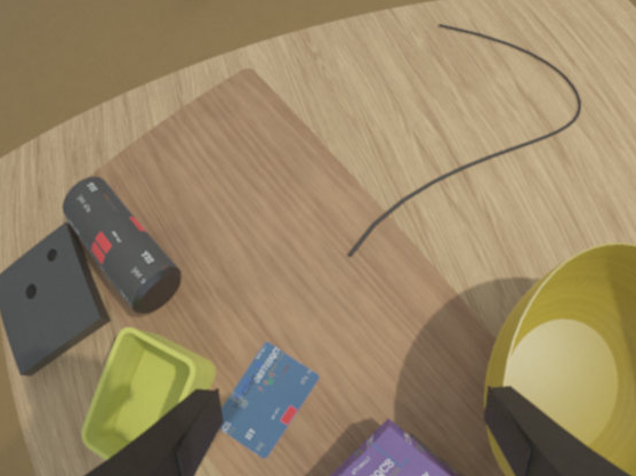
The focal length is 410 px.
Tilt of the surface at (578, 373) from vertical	90 degrees
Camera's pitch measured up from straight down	18 degrees
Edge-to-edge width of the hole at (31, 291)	1.5cm
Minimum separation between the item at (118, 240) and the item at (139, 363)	1.5cm
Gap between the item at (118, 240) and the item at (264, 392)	8.8cm
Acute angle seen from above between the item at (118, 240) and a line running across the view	43 degrees
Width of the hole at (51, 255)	1.3cm
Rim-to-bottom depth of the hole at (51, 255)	0.9cm
